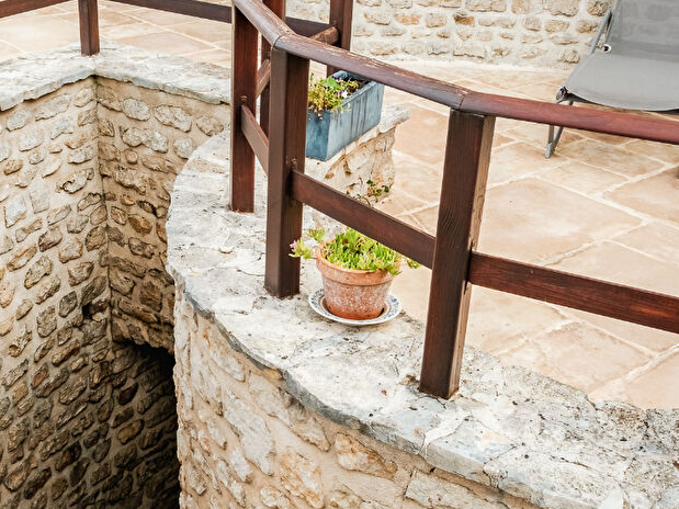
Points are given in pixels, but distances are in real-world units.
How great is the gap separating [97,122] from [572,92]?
247 centimetres

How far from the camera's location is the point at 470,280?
7.03 feet

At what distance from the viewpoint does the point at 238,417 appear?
277 cm

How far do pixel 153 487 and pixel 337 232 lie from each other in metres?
3.73

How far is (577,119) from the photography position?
190 centimetres

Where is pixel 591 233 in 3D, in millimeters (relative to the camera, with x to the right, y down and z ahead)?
(971, -80, 3797)

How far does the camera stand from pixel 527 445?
7.17ft

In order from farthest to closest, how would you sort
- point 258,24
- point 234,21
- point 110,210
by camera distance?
point 110,210, point 234,21, point 258,24

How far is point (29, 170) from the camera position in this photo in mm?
4698

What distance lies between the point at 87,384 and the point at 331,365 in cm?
353

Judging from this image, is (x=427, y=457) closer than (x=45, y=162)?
Yes

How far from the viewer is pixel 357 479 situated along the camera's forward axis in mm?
2407

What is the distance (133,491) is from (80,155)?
2374 millimetres

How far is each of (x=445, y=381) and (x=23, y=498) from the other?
3.41m

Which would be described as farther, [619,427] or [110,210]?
[110,210]

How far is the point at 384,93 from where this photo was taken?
4.51 meters

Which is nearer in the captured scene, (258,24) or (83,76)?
(258,24)

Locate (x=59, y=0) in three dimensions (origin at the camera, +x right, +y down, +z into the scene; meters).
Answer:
(-1.41, -1.28, 4.65)

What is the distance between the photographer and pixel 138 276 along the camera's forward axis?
5492 millimetres

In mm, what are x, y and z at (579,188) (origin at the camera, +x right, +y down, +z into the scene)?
(1028, -285, 4226)

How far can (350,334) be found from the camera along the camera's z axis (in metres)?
2.61

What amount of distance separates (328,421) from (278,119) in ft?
2.62

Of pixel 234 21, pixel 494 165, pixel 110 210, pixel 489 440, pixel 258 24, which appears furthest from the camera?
pixel 110 210
